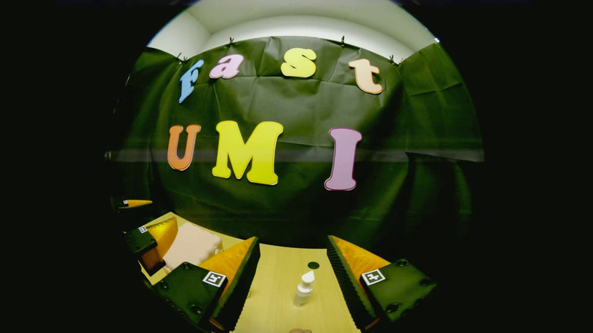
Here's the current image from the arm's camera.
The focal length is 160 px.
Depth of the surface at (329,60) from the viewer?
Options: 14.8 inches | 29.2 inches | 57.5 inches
29.2 inches
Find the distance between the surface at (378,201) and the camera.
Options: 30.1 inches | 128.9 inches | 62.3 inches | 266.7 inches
30.1 inches
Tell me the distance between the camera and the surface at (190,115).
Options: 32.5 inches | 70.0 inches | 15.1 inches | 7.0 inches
32.5 inches
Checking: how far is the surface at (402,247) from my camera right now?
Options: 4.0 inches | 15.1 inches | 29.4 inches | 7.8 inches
29.4 inches
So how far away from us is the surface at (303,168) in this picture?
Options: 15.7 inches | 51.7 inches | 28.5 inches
28.5 inches
